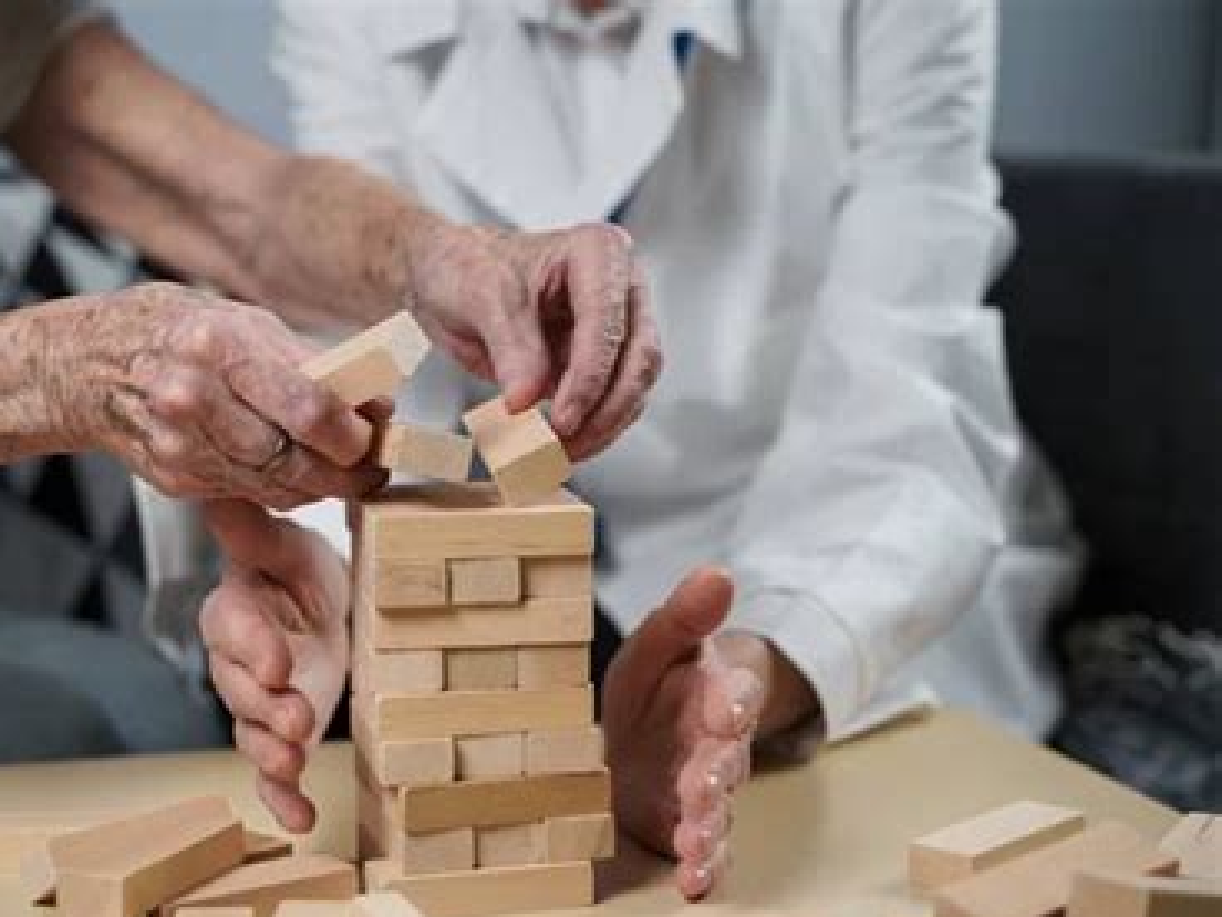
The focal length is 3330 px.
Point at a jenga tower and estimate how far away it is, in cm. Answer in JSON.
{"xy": [476, 699], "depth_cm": 98.0}
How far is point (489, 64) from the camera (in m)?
1.433
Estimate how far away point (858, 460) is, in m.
1.310
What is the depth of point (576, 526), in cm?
97.6
